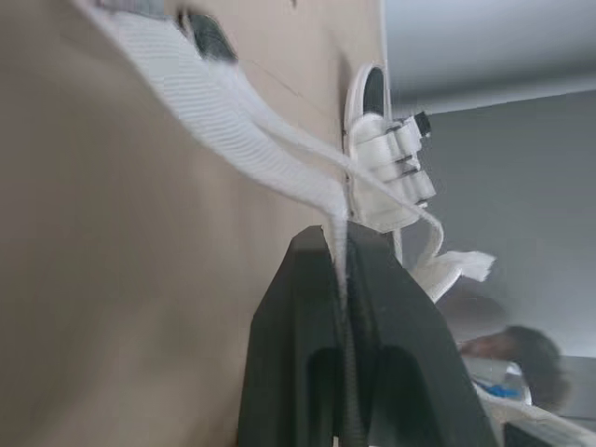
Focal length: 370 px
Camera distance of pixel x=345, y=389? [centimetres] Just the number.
6.5

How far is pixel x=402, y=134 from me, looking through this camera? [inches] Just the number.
13.8

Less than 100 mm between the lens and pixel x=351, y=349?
Yes.

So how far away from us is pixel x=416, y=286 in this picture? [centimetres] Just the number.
6.8

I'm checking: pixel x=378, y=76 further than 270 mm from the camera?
Yes.

